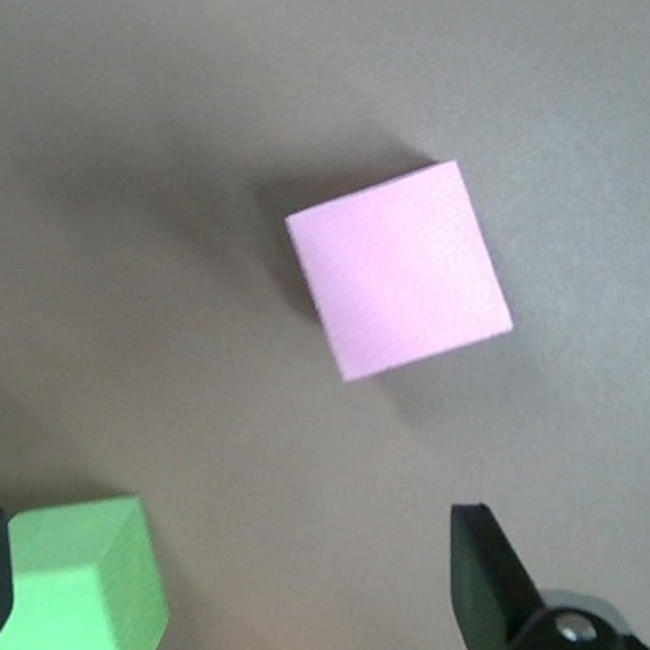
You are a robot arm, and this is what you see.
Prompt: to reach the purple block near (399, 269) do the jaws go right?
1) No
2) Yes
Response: 2)

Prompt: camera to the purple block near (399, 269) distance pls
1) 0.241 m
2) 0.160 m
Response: 1)

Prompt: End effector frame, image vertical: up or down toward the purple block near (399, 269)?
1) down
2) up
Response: 2)

